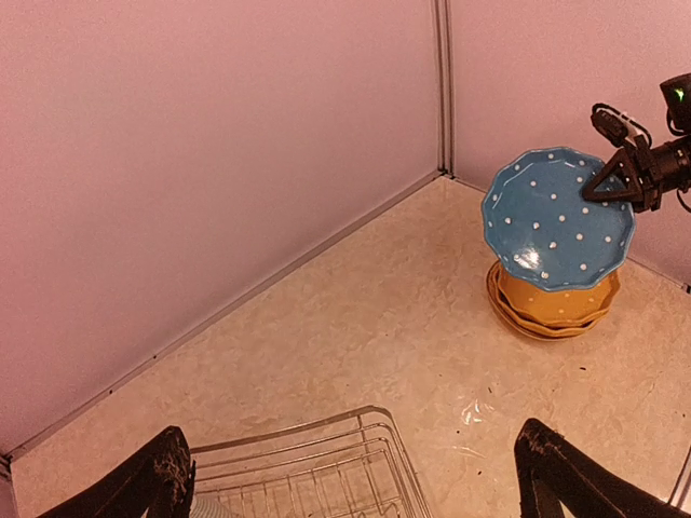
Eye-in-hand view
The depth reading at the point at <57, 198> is 39.6 centimeters.
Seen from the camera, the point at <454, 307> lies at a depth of 58.2 centimeters.
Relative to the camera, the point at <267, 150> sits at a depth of 59.0 centimeters.
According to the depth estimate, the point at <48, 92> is 33.1 centimeters from the camera.
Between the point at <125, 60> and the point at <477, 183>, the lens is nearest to the point at <125, 60>.
